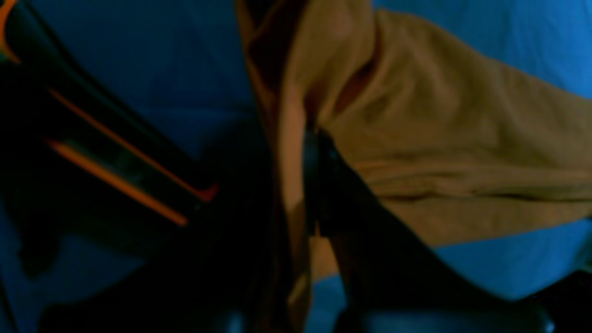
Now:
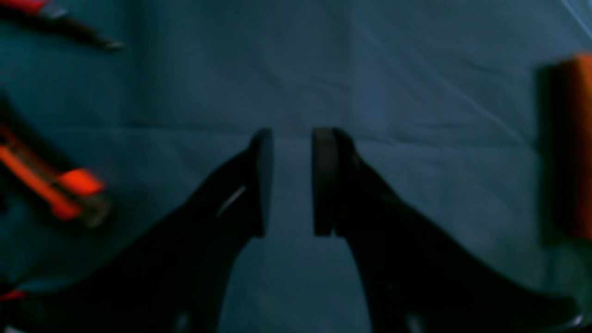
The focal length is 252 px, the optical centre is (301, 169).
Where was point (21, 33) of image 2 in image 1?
out of view
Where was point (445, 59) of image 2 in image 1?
[547, 80]
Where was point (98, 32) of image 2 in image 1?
out of view
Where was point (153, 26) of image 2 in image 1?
out of view
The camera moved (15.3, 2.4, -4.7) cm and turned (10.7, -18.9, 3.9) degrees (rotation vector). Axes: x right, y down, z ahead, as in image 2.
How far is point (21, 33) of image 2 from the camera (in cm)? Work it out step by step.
Same point in image 1: out of view, so can't triangulate
Depth by eye ≈ 17.0 cm
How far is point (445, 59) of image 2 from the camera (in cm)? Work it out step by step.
Same point in image 1: (547, 80)
Lens distortion: too large to triangulate
Depth by eye ≈ 18.9 cm
